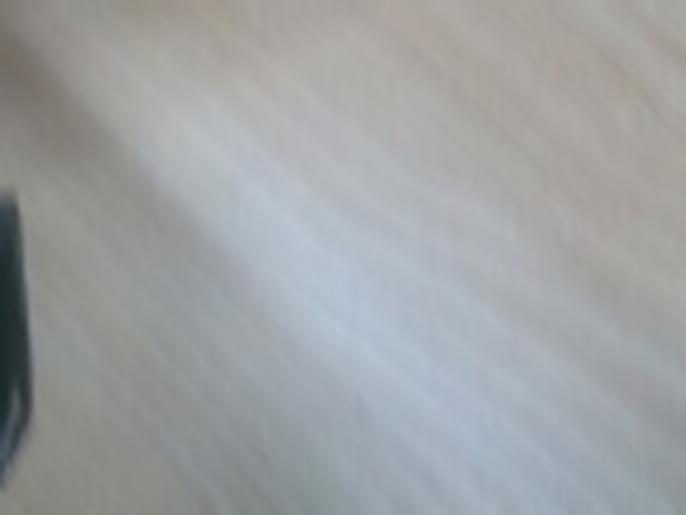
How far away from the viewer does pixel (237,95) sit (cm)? 23.6
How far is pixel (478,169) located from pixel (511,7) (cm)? 5.3
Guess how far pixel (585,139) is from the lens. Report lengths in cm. 22.6
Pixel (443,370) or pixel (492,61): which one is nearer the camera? pixel (443,370)
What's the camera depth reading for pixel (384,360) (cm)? 19.3
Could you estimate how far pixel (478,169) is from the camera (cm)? 22.2
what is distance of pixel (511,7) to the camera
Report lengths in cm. 25.3
